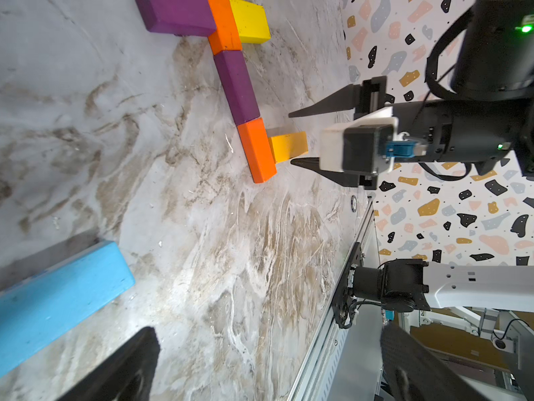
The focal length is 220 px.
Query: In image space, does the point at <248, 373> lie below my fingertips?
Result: Yep.
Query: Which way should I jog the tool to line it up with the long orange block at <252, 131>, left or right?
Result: Left, judging by the image.
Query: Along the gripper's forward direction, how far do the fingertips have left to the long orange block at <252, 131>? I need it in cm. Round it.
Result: The long orange block at <252, 131> is 18 cm ahead.
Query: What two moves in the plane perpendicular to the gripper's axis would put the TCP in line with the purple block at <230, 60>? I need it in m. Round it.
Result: The alignment correction needed for the purple block at <230, 60> in the end effector's frame is 0.04 m to the left and 0.11 m up.
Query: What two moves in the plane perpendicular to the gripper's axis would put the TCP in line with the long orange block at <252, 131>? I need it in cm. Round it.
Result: The in-plane displacement from the gripper axis to the long orange block at <252, 131> amounts to 2 cm to the left and 5 cm up.
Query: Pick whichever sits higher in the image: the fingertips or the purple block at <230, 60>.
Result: In the image, the purple block at <230, 60> appears higher than the fingertips.
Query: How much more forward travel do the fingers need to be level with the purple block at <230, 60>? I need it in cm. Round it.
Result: Estimated 18 cm.
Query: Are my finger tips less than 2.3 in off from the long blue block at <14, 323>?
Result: Nope.
